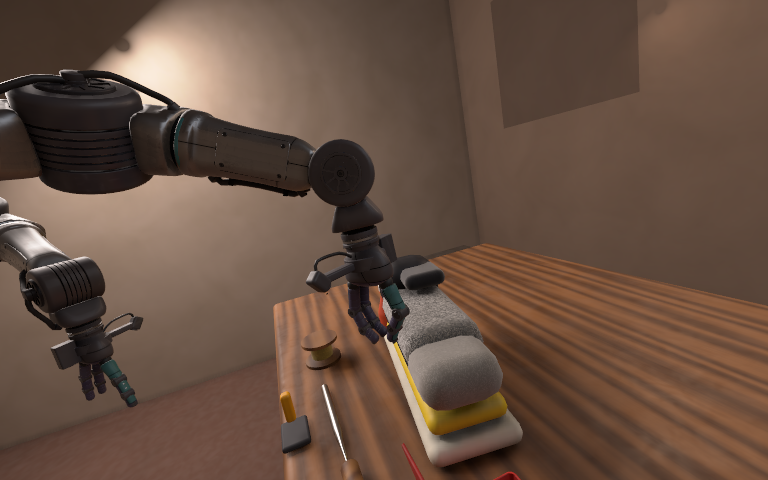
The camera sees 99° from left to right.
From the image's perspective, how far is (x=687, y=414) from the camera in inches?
19.49

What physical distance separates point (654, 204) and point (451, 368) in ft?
5.22

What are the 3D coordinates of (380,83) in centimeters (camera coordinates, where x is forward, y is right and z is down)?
(241.8, -2.6, -114.7)

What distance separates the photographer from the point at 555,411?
546 millimetres

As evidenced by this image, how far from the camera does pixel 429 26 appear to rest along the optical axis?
248.5 cm

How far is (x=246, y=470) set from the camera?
4.836ft

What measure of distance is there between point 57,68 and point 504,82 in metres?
2.62

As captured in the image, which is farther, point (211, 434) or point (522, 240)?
point (522, 240)

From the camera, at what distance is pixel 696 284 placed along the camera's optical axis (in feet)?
4.70

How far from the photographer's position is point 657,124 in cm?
142.6

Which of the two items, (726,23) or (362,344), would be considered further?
(726,23)

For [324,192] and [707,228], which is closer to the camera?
[324,192]

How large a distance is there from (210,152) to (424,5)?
2760 mm

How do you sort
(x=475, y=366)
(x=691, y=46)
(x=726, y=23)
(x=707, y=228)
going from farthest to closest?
(x=707, y=228)
(x=691, y=46)
(x=726, y=23)
(x=475, y=366)

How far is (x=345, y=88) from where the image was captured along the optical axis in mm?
2340

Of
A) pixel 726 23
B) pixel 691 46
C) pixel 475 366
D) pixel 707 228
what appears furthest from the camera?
pixel 707 228

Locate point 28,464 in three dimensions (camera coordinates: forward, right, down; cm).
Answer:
(178.5, -192.4, 121.5)

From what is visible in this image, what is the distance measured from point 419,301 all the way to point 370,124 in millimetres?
2035

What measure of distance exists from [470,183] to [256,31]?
6.204ft

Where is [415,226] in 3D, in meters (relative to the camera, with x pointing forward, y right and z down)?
(2.665, 0.255, -0.109)

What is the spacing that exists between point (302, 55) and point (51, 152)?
2.31 meters

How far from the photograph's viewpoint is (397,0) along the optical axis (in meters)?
2.38

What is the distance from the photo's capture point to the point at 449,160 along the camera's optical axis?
2.69m
